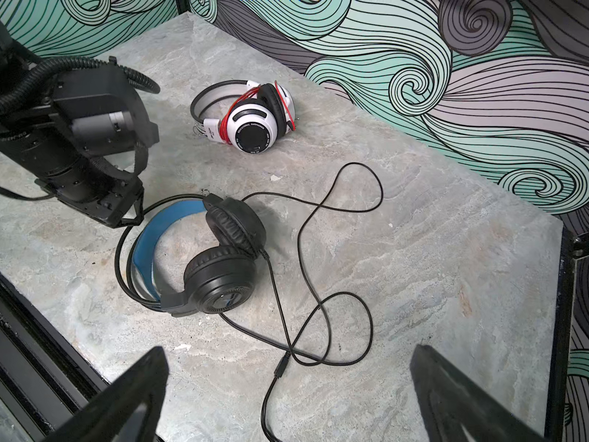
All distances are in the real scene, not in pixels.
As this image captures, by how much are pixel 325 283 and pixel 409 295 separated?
14.7 cm

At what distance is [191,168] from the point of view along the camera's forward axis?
1.627 ft

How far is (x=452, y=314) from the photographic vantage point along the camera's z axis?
43.1 cm

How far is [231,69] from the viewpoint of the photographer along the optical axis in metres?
0.652

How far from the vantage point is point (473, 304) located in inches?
17.46

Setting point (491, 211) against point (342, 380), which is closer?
point (342, 380)

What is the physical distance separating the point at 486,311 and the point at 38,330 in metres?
0.706

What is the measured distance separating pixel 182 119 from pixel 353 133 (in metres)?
0.399

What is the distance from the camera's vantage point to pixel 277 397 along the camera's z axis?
347mm

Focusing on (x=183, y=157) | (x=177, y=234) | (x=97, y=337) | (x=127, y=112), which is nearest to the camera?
(x=127, y=112)

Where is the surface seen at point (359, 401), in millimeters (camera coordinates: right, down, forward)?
(92, 239, 358)

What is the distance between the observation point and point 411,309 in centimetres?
42.5

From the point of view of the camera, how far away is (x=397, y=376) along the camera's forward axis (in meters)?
0.378

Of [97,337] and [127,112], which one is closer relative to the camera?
[127,112]

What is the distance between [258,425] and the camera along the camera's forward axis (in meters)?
0.331

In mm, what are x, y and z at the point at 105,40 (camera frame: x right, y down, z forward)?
(-511, -456, 654)

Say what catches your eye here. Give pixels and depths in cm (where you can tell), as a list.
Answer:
- black headset [221, 268]: 30.5 cm
- black cord [282, 365]

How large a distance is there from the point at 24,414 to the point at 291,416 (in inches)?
13.11
